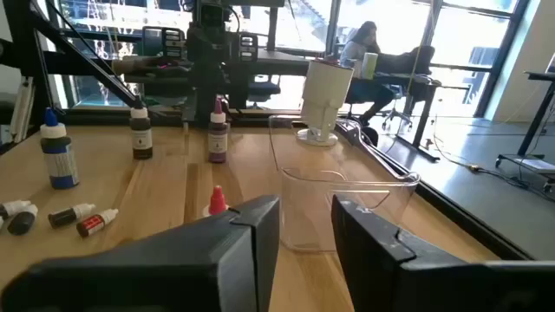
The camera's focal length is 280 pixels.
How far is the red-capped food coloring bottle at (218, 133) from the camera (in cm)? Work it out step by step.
Actual span ≈ 12.1 cm
Endpoints: (218, 99), (218, 162)
Span in the image = 162 − 99 = 63 px
Depth = focal length × actual span / span in the image = 280 × 12.1 / 63 = 53.8 cm
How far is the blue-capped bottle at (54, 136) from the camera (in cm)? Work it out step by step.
Actual span ≈ 11.8 cm
Endpoints: (47, 108), (67, 188)
Span in the image = √((67 − 47)² + (188 − 108)²) = 82 px
Depth = focal length × actual span / span in the image = 280 × 11.8 / 82 = 40.3 cm
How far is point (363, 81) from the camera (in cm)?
256.7
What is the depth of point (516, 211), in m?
2.170
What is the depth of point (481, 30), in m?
4.104
